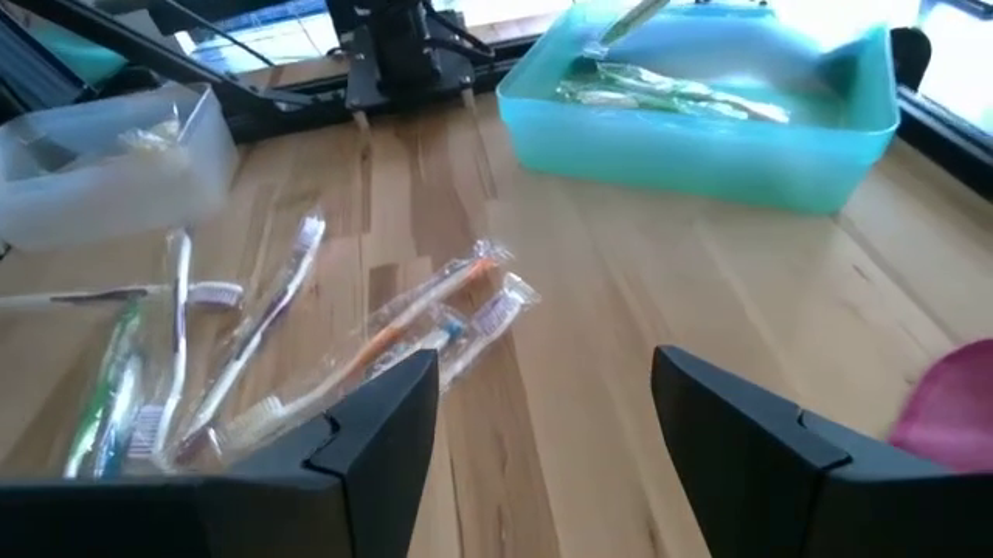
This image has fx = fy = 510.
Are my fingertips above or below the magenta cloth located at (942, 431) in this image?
above

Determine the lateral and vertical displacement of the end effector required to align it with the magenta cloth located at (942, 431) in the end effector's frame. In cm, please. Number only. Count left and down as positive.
(-18.8, 9.0)

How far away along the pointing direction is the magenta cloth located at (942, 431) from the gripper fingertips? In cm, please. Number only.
9.3

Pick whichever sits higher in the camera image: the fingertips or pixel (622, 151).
pixel (622, 151)

